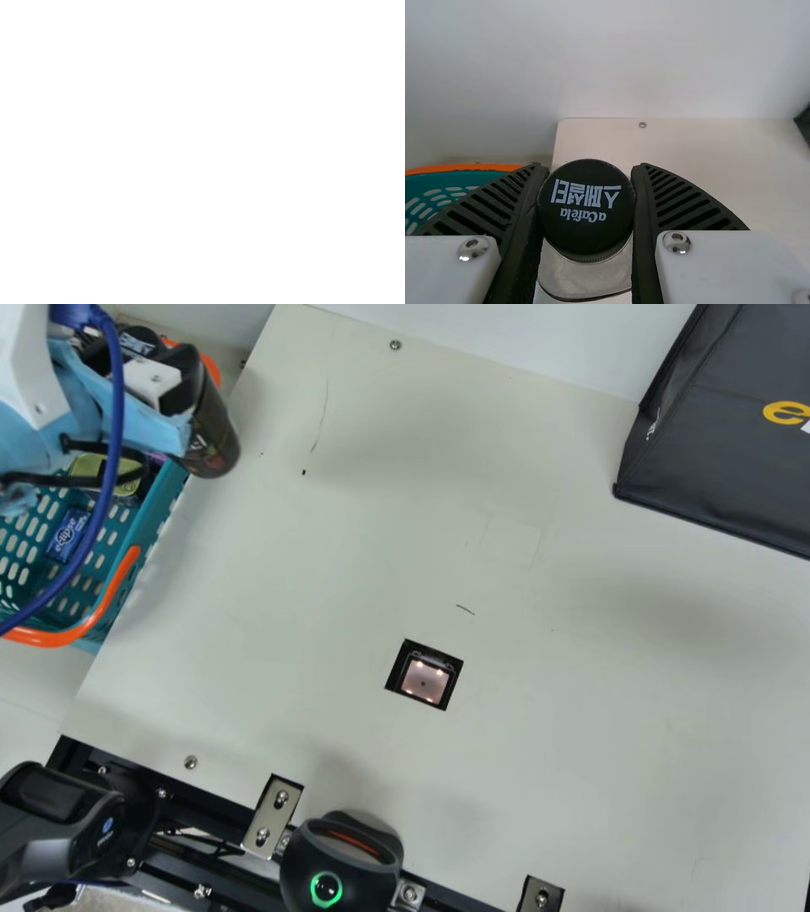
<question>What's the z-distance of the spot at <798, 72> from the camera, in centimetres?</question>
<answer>40.9</answer>
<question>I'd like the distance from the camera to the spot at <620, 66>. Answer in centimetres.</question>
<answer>40.2</answer>
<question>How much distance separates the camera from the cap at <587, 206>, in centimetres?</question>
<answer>9.6</answer>
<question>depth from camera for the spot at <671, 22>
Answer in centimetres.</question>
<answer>34.2</answer>
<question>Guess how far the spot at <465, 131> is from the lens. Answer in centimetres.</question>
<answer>53.3</answer>
